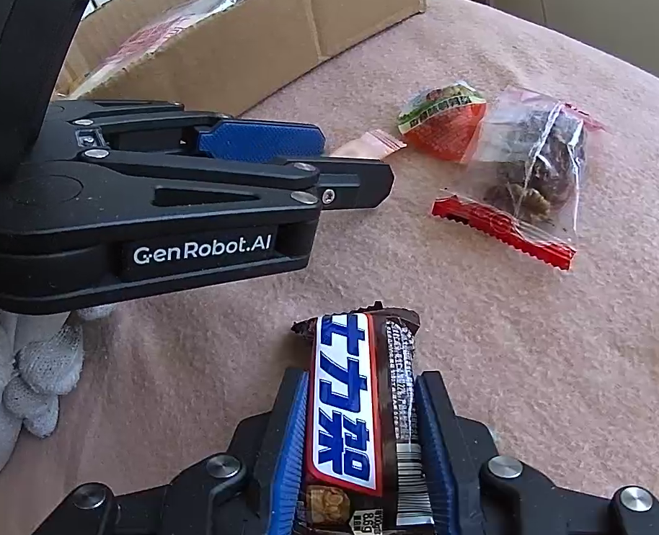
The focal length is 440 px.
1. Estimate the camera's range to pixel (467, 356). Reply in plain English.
132 millimetres, roughly.
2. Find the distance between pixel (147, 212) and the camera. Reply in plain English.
Maybe 85 millimetres.
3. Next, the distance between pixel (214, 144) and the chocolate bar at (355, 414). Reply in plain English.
Approximately 117 millimetres.
